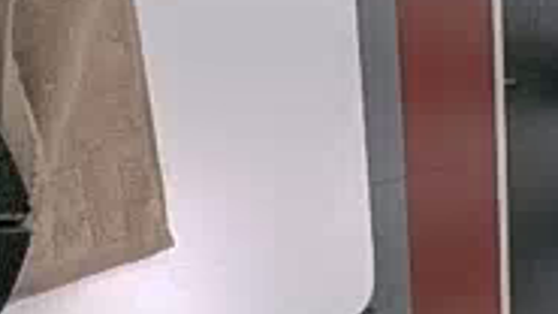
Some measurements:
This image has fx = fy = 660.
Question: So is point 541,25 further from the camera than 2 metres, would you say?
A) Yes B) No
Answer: A

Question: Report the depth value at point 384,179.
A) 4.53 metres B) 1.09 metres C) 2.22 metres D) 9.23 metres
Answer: C

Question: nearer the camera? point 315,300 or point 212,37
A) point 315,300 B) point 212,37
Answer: B

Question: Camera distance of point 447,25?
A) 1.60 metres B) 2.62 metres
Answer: B

